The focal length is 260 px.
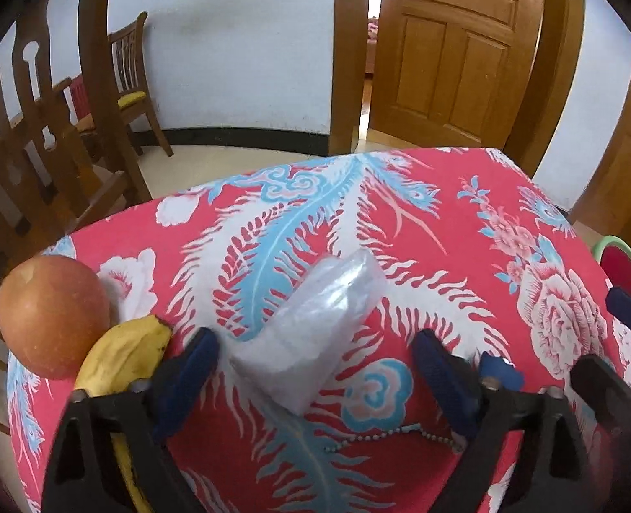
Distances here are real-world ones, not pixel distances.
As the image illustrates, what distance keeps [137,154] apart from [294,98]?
1.157 metres

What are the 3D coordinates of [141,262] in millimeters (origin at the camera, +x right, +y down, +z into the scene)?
(-114, 4, 141)

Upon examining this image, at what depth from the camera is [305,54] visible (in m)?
0.803

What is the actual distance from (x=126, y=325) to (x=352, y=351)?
106 mm

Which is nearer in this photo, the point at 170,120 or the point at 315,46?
the point at 315,46

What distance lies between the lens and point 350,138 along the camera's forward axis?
1078 millimetres

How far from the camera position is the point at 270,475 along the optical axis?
0.077m

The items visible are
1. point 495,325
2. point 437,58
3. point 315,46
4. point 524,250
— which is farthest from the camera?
point 437,58

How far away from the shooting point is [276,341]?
0.301 feet

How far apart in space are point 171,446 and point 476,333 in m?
0.163

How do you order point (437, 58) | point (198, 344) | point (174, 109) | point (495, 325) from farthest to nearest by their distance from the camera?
1. point (174, 109)
2. point (437, 58)
3. point (495, 325)
4. point (198, 344)

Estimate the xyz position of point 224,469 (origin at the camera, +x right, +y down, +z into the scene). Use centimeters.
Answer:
(-3.9, 9.1, 7.7)

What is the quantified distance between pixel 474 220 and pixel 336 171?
116 mm

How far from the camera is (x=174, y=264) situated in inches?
5.56

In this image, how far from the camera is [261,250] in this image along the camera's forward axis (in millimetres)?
148

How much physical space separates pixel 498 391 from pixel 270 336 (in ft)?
0.284

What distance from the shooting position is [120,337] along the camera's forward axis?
8.4 centimetres

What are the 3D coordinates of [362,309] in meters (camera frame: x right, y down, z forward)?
(0.020, 0.022, 0.105)

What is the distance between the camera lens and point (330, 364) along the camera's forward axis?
3.76 inches

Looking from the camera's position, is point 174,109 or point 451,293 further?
point 174,109

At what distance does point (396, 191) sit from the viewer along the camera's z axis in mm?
183

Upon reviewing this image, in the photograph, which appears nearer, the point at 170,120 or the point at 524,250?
the point at 524,250

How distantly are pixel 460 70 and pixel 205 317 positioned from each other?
140.1 cm
